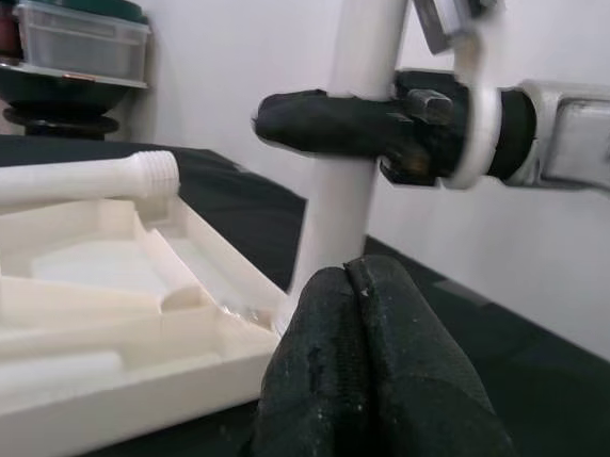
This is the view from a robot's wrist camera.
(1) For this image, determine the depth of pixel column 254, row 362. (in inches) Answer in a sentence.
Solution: The distance from the camera to pixel column 254, row 362 is 9.0 in.
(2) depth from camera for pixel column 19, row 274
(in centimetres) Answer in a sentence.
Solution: Pixel column 19, row 274 has a depth from the camera of 32.2 cm.
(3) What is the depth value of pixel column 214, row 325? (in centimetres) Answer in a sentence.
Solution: In this image, the depth of pixel column 214, row 325 is roughly 26.5 cm.
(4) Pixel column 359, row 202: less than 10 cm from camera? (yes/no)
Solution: No.
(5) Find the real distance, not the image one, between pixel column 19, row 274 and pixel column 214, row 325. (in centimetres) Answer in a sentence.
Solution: Going straight from pixel column 19, row 274 to pixel column 214, row 325 covers 16.7 cm.
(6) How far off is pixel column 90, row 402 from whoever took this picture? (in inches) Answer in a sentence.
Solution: Pixel column 90, row 402 has a depth from the camera of 7.3 in.
